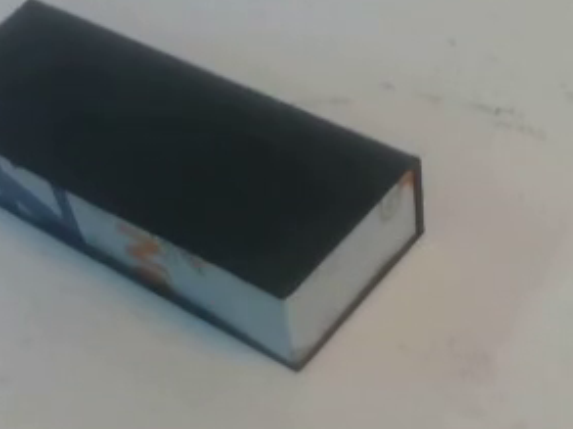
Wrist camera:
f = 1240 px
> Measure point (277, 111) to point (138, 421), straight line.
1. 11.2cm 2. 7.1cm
1
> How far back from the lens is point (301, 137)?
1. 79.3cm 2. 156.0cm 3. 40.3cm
3
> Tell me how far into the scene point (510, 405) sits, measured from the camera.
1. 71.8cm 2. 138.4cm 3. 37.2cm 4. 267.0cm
3
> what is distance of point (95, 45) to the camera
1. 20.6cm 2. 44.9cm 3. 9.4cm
2
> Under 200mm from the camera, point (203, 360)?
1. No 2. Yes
1
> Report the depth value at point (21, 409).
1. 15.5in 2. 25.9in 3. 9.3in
1
